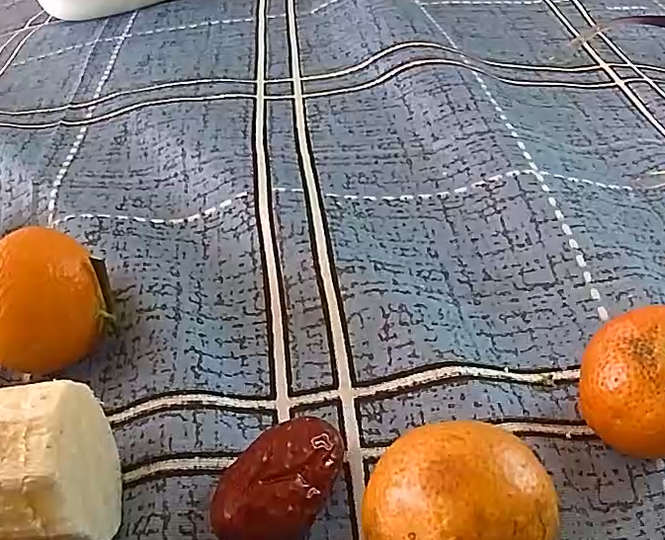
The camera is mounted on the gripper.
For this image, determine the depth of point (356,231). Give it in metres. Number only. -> 0.171
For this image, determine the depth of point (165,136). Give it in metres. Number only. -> 0.214
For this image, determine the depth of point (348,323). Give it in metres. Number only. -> 0.148
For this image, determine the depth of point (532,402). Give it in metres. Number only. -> 0.130
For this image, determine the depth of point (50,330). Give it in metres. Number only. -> 0.129
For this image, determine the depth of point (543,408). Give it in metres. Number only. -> 0.129
